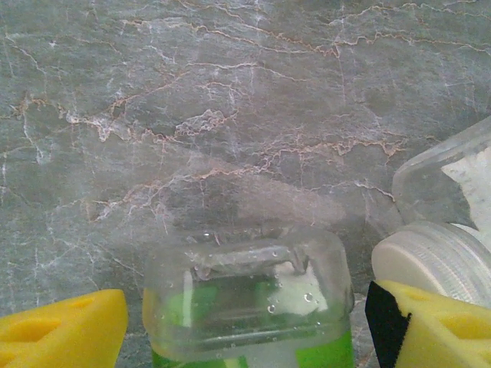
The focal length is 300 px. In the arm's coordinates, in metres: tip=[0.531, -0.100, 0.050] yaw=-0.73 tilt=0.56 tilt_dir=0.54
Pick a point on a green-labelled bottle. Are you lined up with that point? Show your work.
Green-labelled bottle: pixel (245, 306)
Going straight down, the gripper lands at: (245, 296)
Gap right in the image ≈ -0.004 m
Gap up in the image ≈ 0.004 m
Image right, in the arm's axes = (cos(yaw), sin(yaw)) = (cos(-0.73), sin(-0.73)) = (0.745, -0.667)
Image up, in the arm's axes = (-sin(yaw), cos(yaw)) = (0.667, 0.745)
Move = gap right * image right + gap up * image up = -0.004 * (0.745, -0.667) + 0.004 * (0.667, 0.745) = (0.000, 0.006) m
New position = tip + move = (0.531, -0.100) + (0.000, 0.006) = (0.531, -0.094) m
Length of the move = sqrt(0.000^2 + 0.006^2) = 0.006 m
Lined up (within 0.02 m)? 0.006 < 0.02, so yes
